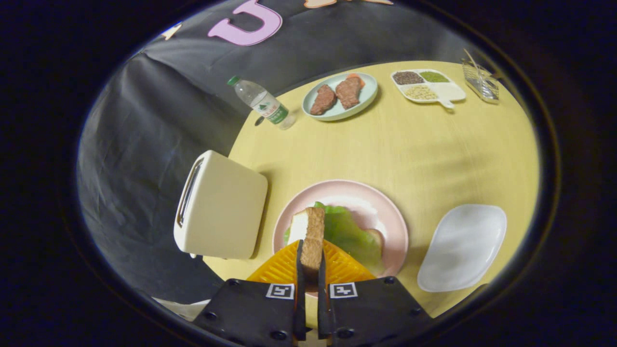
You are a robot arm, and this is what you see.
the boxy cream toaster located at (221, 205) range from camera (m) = 0.25
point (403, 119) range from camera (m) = 0.24
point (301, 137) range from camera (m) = 0.38
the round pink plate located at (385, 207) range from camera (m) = 0.19
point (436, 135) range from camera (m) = 0.20
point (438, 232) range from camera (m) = 0.14
